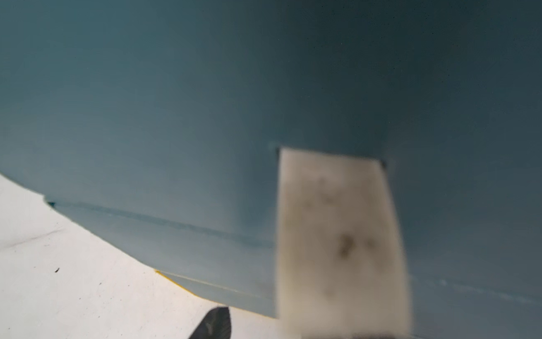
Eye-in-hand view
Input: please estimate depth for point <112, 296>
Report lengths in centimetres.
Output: 23.0 centimetres
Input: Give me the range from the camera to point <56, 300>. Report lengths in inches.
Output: 9.3 inches
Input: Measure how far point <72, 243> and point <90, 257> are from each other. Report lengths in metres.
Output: 0.026 metres
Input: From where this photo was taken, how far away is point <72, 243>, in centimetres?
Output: 26.3 centimetres
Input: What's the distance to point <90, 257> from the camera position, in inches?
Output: 9.9 inches
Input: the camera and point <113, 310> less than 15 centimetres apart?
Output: no
